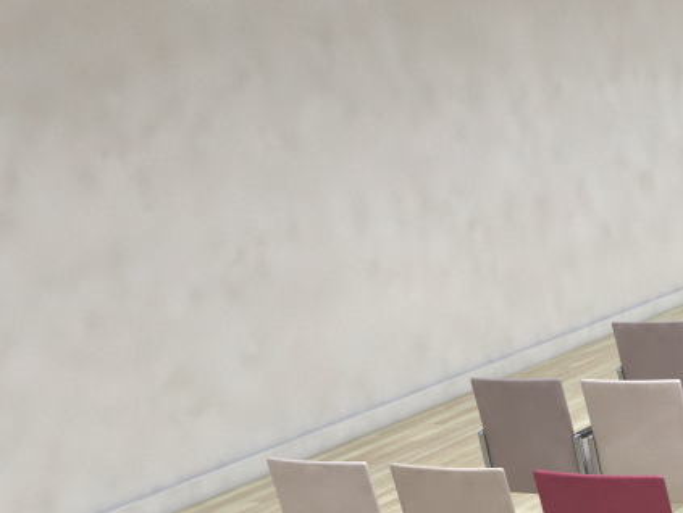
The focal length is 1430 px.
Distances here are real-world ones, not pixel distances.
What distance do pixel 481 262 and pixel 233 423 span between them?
109 inches

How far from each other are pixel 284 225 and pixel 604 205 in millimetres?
3989

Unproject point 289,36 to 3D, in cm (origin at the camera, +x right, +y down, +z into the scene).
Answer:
(-32, -139, 908)

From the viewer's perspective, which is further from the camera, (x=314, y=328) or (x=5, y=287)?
(x=314, y=328)

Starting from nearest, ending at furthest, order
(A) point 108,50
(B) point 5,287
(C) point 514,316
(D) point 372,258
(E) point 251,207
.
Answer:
(B) point 5,287, (A) point 108,50, (E) point 251,207, (D) point 372,258, (C) point 514,316

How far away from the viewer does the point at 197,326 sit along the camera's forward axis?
841 centimetres

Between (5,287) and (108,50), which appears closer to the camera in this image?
(5,287)

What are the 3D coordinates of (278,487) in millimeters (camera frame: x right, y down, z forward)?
(-211, 802, 5113)

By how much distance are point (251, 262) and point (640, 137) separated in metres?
5.09

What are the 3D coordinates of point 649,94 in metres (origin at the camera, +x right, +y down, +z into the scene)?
(2.79, -1.47, 12.75)

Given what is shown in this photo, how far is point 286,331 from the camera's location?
8974 mm

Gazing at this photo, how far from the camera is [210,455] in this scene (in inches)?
333

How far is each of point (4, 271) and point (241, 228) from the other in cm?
168

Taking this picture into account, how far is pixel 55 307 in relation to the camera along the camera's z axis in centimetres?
766

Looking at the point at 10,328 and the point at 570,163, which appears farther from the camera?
the point at 570,163

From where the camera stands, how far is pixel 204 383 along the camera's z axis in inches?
332

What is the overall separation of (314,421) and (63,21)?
2.96 m

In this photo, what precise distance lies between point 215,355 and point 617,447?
3.39 m

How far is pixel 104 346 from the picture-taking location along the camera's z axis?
7.90 metres

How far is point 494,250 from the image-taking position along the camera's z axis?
10.7m

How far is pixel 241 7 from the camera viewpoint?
8764 millimetres

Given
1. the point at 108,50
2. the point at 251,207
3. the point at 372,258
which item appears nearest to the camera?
the point at 108,50

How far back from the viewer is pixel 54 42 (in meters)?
7.70
